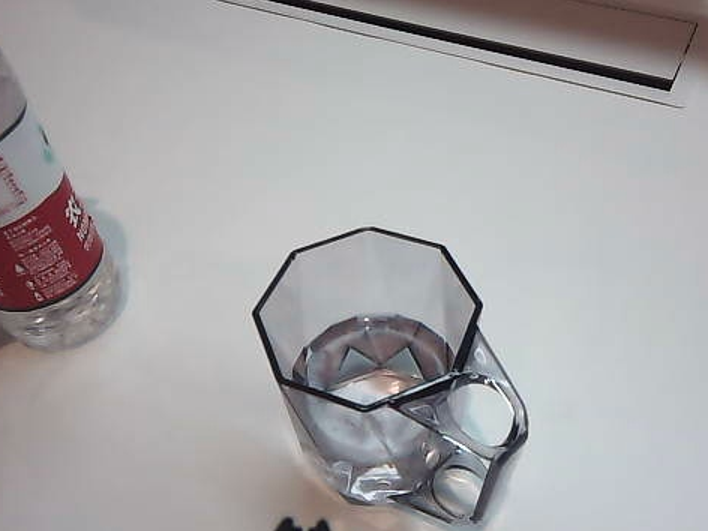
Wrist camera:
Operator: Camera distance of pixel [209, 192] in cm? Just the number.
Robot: 44.2
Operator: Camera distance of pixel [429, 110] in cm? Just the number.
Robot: 48.2
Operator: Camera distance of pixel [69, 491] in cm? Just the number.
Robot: 31.5
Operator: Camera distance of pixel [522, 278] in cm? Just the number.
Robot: 37.7
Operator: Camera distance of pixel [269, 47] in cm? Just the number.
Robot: 54.9
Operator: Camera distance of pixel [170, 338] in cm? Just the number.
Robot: 36.7
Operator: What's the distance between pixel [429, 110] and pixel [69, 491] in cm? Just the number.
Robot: 32.7
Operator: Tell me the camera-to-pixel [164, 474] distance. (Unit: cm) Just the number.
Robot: 31.6
